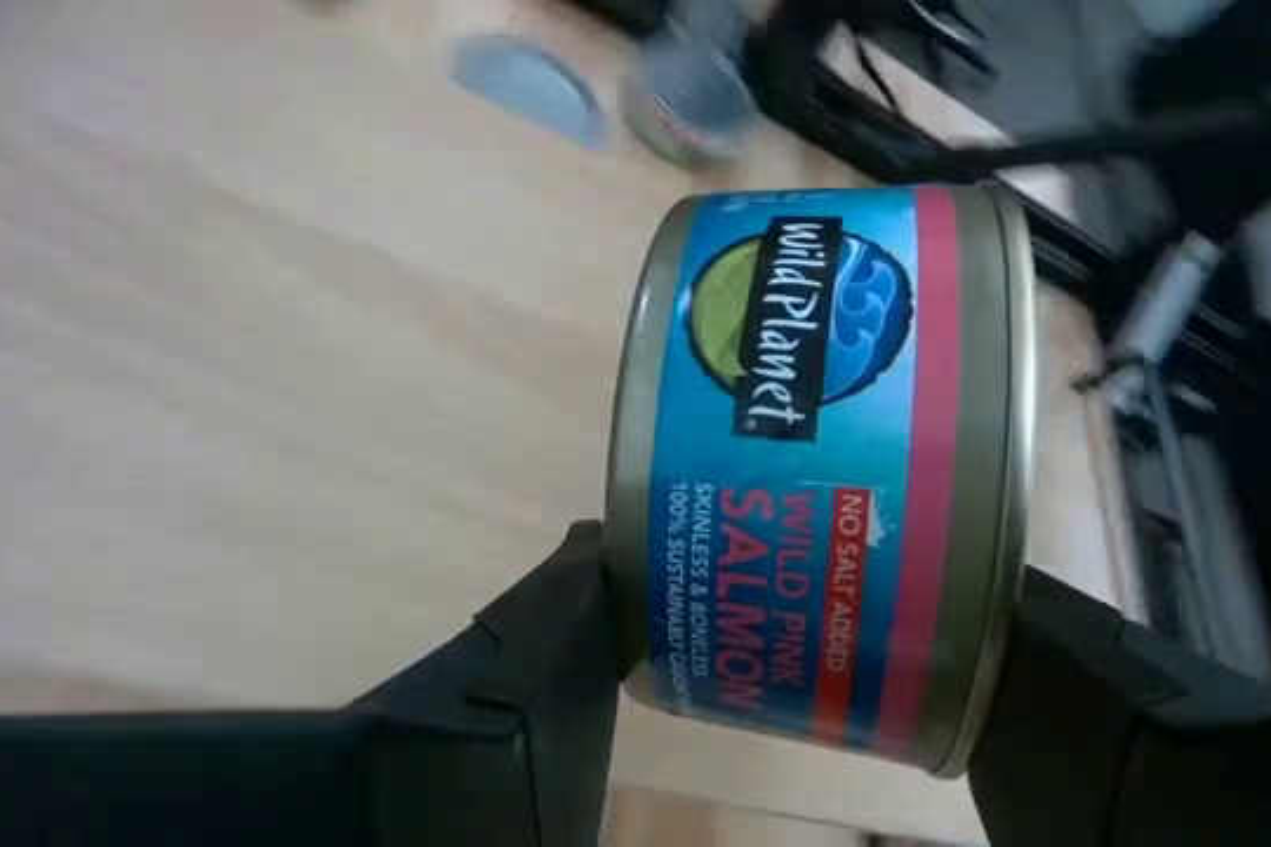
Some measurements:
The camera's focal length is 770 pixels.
- Need depth of the blue-and-pink label at column 810, row 377 from the camera. (Unit: mm) Roughly is fine. Answer in JSON.
- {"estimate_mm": 79}
- Width across the blue-and-pink label at column 810, row 377, please. (Unit: mm) Roughly is fine. Answer in JSON.
- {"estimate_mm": 31}
- Compute the real length of the blue-and-pink label at column 810, row 377. (Unit: mm) Roughly is fine. Answer in JSON.
- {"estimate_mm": 65}
